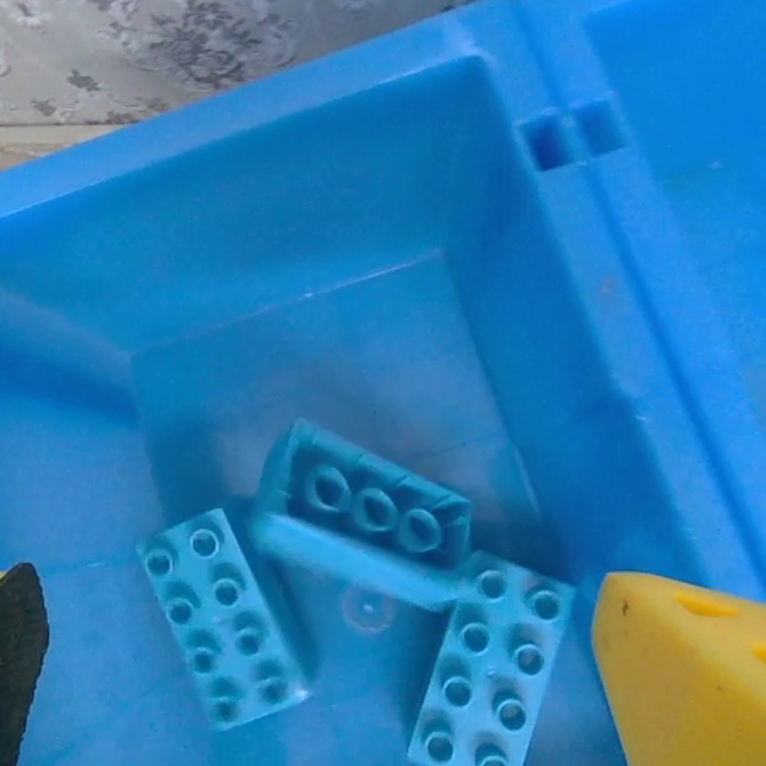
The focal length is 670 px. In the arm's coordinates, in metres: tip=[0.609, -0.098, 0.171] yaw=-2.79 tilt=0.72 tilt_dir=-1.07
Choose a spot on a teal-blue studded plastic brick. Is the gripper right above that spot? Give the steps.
Teal-blue studded plastic brick: pixel (346, 512)
Going straight down, the gripper lands at: (359, 574)
Gap right in the picture ≈ -0.002 m
Gap up in the picture ≈ 0.017 m
Picture right, in the arm's axes = (cos(yaw), sin(yaw)) = (cos(-2.79), sin(-2.79)) = (-0.939, -0.344)
Picture up, in the arm's axes = (-sin(yaw), cos(yaw)) = (0.344, -0.939)
Move = gap right × picture right + gap up × picture up = -0.002 × (-0.939, -0.344) + 0.017 × (0.344, -0.939) = (0.008, -0.015) m
Target = tip + move = (0.609, -0.098) + (0.008, -0.015) = (0.617, -0.113) m
Length of the move = √(0.008² + (-0.015)²) = 0.017 m
Lined up (within 0.02 m)? 0.017 < 0.02, so yes
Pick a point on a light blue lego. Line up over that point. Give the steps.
Light blue lego: pixel (224, 609)
Going straight down, the gripper lands at: (359, 574)
Gap right in the picture ≈ -0.043 m
Gap up in the picture ≈ -0.012 m
Picture right, in the arm's axes = (cos(yaw), sin(yaw)) = (cos(-2.79), sin(-2.79)) = (-0.939, -0.344)
Picture up, in the arm's axes = (-sin(yaw), cos(yaw)) = (0.344, -0.939)
Move = gap right × picture right + gap up × picture up = -0.043 × (-0.939, -0.344) + (-0.012) × (0.344, -0.939) = (0.036, 0.026) m
Target = tip + move = (0.609, -0.098) + (0.036, 0.026) = (0.645, -0.072) m
Length of the move = √(0.036² + 0.026²) = 0.044 m
Lined up to begin with (within 0.02 m)? 0.044 ≥ 0.02, so no
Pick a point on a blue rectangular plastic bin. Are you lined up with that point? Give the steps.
Blue rectangular plastic bin: pixel (707, 53)
Going straight down, the gripper lands at: (359, 574)
Gap right in the picture ≈ 0.091 m
Gap up in the picture ≈ 0.122 m
Picture right, in the arm's axes = (cos(yaw), sin(yaw)) = (cos(-2.79), sin(-2.79)) = (-0.939, -0.344)
Picture up, in the arm's axes = (-sin(yaw), cos(yaw)) = (0.344, -0.939)
Move = gap right × picture right + gap up × picture up = 0.091 × (-0.939, -0.344) + 0.122 × (0.344, -0.939) = (-0.043, -0.146) m
Target = tip + move = (0.609, -0.098) + (-0.043, -0.146) = (0.566, -0.244) m
Length of the move = √((-0.043)² + (-0.146)²) = 0.152 m
Lined up (within 0.02 m)? 0.152 ≥ 0.02, so no
